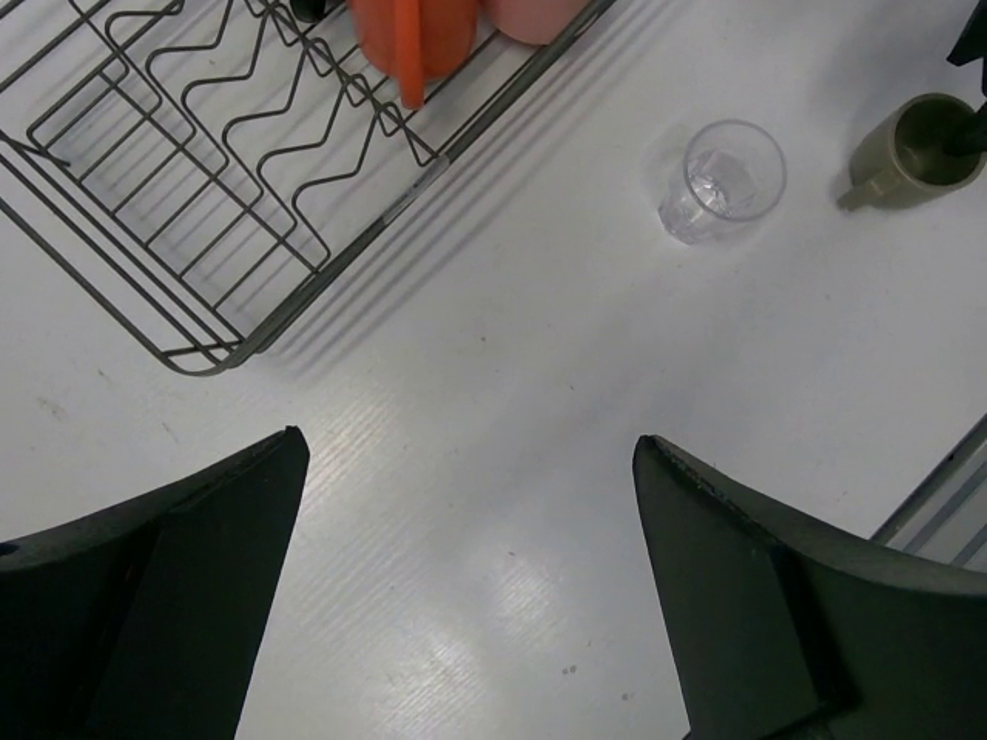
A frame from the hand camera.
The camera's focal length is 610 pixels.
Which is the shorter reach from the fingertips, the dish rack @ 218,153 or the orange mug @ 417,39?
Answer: The orange mug.
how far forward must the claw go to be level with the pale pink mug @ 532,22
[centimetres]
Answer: About 34 centimetres.
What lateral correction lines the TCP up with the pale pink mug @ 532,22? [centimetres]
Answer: Right: 3 centimetres.
